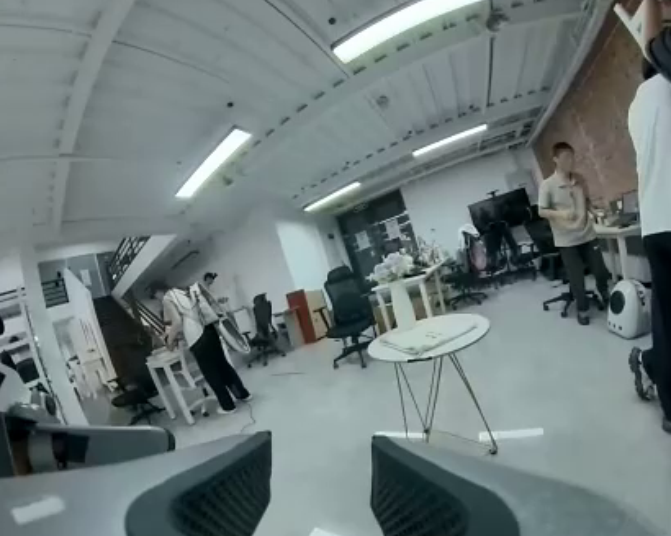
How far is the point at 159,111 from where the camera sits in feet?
5.824

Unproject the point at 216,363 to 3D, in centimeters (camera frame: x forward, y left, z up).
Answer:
(215.2, 117.4, -91.6)

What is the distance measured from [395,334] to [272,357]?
3.450m

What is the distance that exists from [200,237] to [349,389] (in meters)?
4.577

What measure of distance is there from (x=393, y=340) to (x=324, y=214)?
4.740 metres

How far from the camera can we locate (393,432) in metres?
1.249

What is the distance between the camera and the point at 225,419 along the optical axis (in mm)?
1961

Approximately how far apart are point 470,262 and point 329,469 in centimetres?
347.0

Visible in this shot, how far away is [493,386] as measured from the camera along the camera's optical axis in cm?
137.6

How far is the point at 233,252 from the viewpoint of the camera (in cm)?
486.2

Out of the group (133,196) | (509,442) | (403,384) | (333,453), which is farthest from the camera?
(133,196)

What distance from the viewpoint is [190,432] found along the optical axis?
70.76 inches

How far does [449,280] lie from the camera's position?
3755mm

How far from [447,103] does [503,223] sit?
2.216m

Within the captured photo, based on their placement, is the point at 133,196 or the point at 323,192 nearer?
the point at 133,196

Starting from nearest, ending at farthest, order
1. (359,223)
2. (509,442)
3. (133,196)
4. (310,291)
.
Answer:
(509,442) → (133,196) → (310,291) → (359,223)

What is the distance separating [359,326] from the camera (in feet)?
8.448

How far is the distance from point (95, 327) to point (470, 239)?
22.314ft

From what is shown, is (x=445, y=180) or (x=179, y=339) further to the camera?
(x=445, y=180)

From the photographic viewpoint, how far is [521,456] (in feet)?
2.475

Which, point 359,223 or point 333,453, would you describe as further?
point 359,223

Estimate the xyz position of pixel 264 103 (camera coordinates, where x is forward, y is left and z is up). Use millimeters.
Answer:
(2290, 679, 1677)

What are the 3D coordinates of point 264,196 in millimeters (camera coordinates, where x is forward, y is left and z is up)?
(4501, 1293, 1341)
